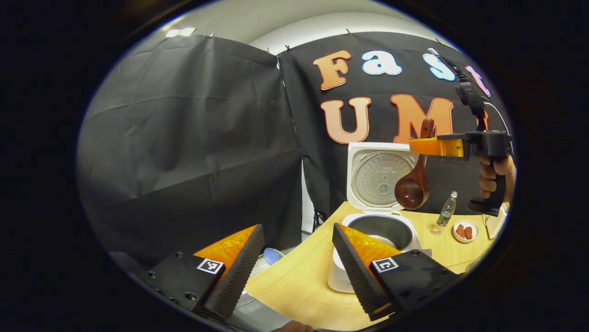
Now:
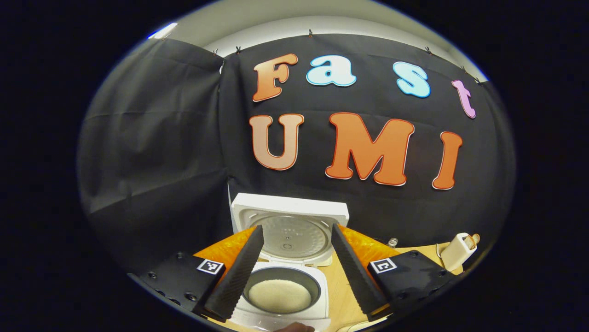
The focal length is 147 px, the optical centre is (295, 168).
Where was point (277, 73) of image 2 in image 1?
[336, 66]
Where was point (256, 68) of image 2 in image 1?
[315, 63]
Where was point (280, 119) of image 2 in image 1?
[350, 102]
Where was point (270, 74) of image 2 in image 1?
[330, 67]
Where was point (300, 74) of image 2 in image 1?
[357, 67]
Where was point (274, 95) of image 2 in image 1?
[340, 84]
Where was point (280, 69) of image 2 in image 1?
[339, 63]
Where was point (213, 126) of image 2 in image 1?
[286, 112]
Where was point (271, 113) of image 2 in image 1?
[340, 98]
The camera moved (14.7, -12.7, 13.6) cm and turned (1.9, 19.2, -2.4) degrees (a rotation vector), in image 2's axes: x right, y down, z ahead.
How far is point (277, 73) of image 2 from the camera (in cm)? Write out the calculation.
Match in image 1: (336, 66)
Lens distortion: too large to triangulate
Estimated depth ≈ 63.7 cm
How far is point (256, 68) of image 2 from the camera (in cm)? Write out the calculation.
Match in image 1: (315, 63)
Lens distortion: too large to triangulate
Estimated depth ≈ 68.5 cm
